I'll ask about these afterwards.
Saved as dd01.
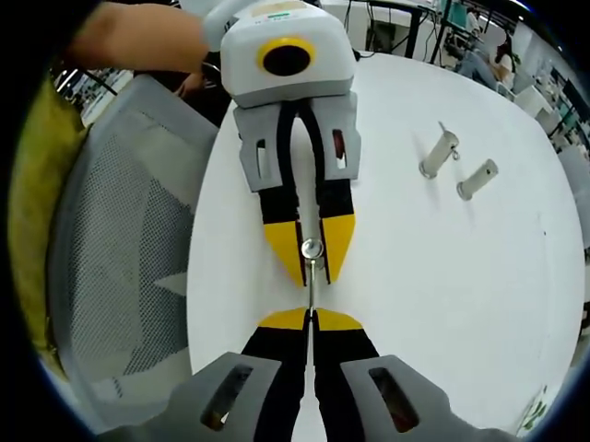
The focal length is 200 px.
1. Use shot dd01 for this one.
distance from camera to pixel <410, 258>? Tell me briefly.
The depth of pixel <410, 258> is 170 millimeters.
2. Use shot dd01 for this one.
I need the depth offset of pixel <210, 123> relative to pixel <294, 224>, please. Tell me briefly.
Seen from the camera, pixel <210, 123> lies further off than pixel <294, 224> by about 127 millimeters.
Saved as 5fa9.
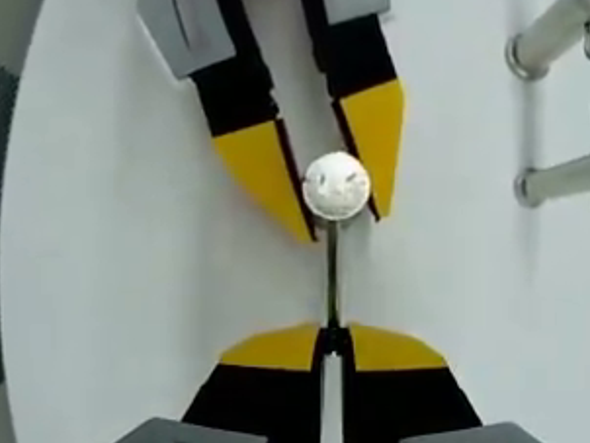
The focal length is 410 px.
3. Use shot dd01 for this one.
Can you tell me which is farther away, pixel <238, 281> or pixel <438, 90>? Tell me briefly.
From the camera's viewpoint, the farther of pixel <238, 281> and pixel <438, 90> is pixel <438, 90>.
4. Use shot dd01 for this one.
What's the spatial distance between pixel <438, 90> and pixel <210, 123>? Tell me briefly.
The estimated distance from pixel <210, 123> to pixel <438, 90> is 445 millimeters.
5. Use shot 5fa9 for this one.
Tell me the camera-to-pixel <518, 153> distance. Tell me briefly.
The estimated depth of pixel <518, 153> from the camera is 173 millimeters.
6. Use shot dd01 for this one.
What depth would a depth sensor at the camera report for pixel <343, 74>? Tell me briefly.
Measured from the camera, pixel <343, 74> is 84 millimeters away.
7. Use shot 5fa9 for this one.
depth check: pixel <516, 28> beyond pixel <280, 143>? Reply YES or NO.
YES
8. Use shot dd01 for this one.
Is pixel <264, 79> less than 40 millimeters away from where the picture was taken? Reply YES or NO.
NO
